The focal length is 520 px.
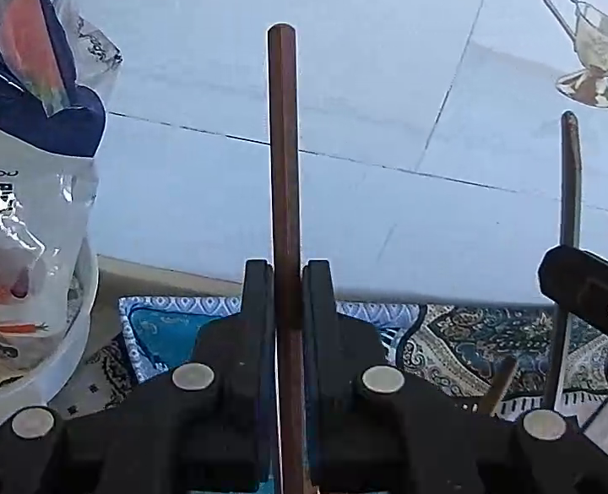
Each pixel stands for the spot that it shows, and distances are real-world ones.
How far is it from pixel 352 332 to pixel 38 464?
0.197ft

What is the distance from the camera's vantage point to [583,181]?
346 millimetres

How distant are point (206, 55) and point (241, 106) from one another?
0.128 feet

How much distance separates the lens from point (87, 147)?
19.8cm

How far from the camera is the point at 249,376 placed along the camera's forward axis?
0.085m

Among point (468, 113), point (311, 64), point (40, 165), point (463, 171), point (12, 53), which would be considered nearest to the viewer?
point (12, 53)

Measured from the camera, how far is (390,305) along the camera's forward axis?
39.6 centimetres

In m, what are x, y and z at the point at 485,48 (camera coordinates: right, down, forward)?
(0.110, -0.114, 0.279)

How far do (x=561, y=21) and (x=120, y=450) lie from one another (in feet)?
1.034

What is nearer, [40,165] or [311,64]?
[40,165]

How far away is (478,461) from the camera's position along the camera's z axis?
71 millimetres

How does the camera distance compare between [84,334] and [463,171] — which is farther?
[463,171]

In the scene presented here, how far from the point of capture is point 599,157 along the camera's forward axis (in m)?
0.333

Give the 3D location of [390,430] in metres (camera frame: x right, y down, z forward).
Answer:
(0.013, 0.029, 0.078)

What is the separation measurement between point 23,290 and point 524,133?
0.315 metres

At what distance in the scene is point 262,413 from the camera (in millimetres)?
81

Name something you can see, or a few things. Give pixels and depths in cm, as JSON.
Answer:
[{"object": "brown chopstick", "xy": [282, 143], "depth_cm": 13.3}]

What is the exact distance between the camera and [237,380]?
0.275 ft
